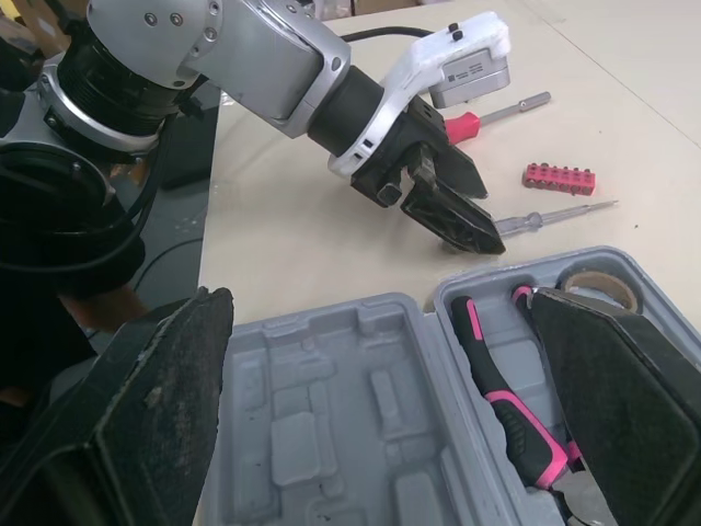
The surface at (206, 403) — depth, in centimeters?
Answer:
8 cm.
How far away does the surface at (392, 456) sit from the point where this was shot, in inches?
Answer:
8 in.
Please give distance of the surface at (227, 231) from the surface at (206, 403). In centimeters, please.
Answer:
26 cm.
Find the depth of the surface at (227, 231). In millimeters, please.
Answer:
324 mm.
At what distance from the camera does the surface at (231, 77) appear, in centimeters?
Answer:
22 cm.
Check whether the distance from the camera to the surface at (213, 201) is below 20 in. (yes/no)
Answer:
Yes.
